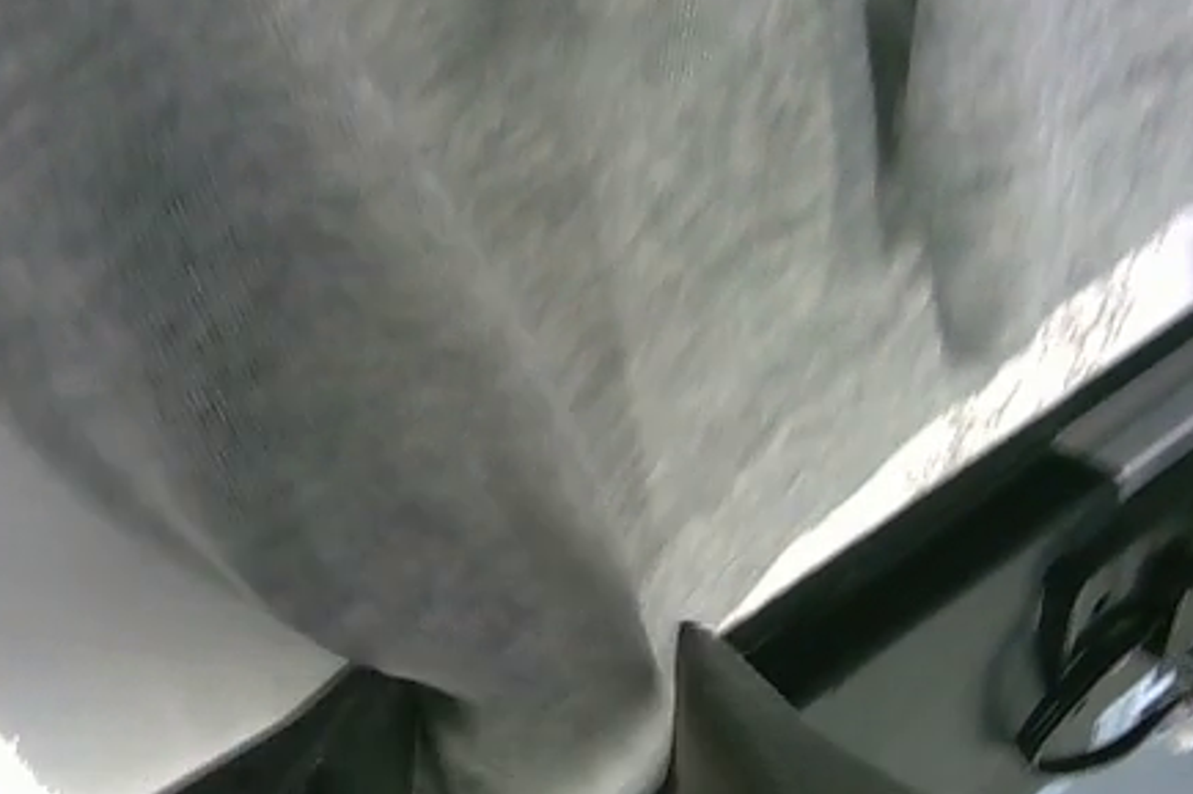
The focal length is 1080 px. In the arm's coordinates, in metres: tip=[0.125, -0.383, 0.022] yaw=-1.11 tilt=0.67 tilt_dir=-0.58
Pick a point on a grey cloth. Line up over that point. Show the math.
Grey cloth: at (410, 226)
Spot straight below the gripper: (539, 660)
Error right in the picture ≈ -0.016 m
Error up in the picture ≈ 0.064 m
Picture right, in the arm's axes = (cos(yaw), sin(yaw)) = (cos(-1.11), sin(-1.11)) = (0.445, -0.896)
Picture up, in the arm's axes = (-sin(yaw), cos(yaw)) = (0.896, 0.445)
Move = error right · picture right + error up · picture up = -0.016 · (0.445, -0.896) + 0.064 · (0.896, 0.445) = (0.050, 0.043) m
Target = tip + move = (0.125, -0.383) + (0.050, 0.043) = (0.175, -0.340) m
Distance to move = √(0.050² + 0.043²) = 0.066 m
Lined up before moving (within 0.02 m)? 0.066 ≥ 0.02, so no
